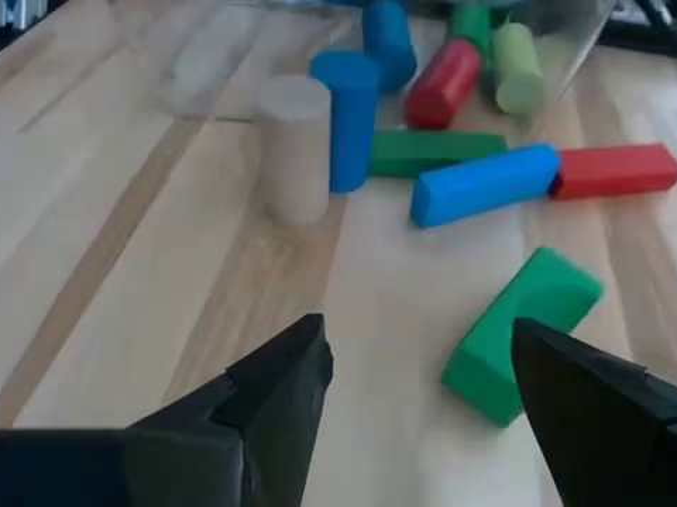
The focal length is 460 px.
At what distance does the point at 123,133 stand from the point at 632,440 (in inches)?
10.45

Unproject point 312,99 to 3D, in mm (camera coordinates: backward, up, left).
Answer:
(-180, 60, 10)

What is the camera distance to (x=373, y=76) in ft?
0.634

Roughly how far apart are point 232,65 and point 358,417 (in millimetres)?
238

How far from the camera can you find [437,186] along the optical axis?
8.04 inches

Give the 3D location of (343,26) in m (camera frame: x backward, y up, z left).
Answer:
(-0.340, 0.168, -0.004)

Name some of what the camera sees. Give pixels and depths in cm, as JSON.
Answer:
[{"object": "arch", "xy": [522, 331], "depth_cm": 9.7}]

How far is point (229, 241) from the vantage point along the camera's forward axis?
0.211 m

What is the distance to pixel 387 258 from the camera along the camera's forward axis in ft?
0.681

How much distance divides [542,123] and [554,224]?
0.084 metres

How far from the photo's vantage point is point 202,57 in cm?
30.5

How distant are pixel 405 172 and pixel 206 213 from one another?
10.0cm

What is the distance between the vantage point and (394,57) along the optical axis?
0.266 m

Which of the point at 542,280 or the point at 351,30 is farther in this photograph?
the point at 351,30

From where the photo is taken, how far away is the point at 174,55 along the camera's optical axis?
30.5cm

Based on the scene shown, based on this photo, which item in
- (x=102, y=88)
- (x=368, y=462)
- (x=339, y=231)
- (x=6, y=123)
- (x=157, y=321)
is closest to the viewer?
(x=368, y=462)

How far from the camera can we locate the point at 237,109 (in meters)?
0.271

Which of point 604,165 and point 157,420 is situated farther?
point 604,165
